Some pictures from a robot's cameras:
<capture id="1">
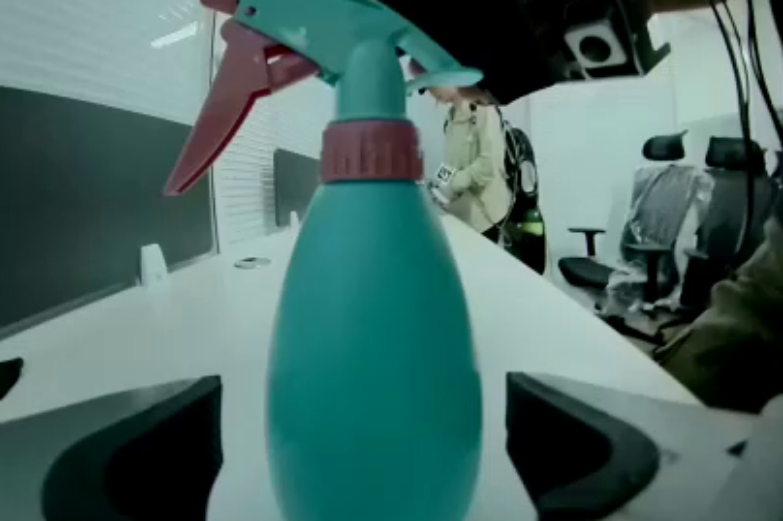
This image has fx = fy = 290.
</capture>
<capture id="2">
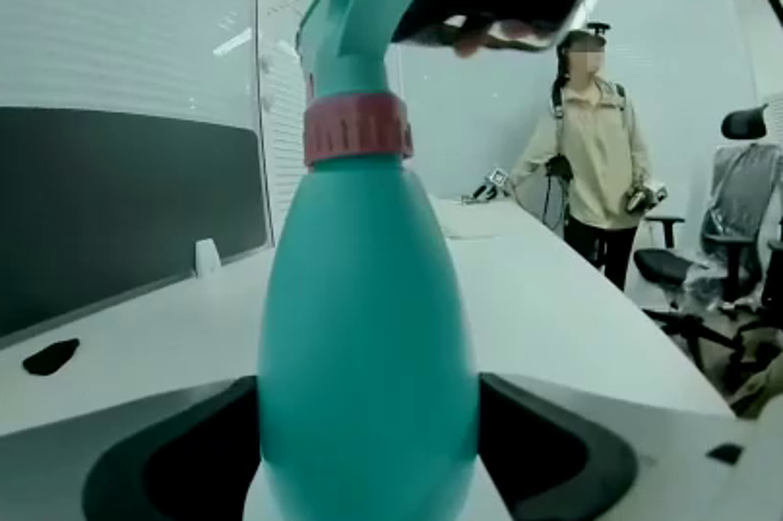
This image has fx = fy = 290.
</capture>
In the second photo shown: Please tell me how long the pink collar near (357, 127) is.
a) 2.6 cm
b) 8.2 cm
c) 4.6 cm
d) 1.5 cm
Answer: a
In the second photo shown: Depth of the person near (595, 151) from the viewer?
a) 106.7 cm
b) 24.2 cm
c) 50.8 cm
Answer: a
